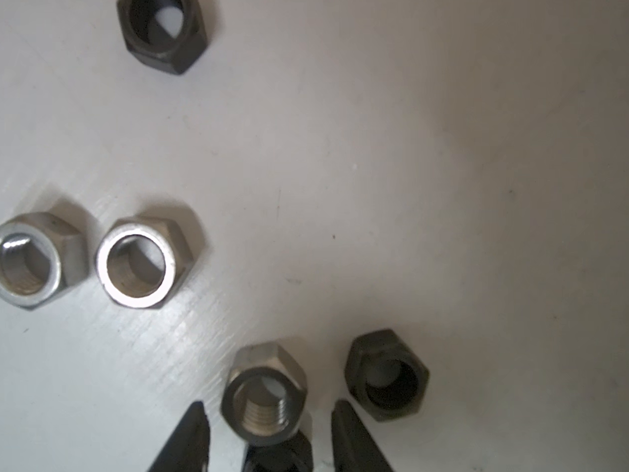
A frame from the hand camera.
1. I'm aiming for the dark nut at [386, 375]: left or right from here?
right
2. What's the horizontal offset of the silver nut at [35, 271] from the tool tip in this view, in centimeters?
left: 7.2 centimeters
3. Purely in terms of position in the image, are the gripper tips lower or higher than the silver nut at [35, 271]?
lower
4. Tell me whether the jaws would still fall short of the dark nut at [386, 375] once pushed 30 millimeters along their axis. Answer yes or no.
no
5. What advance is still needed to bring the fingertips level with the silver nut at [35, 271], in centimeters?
~2.6 centimeters
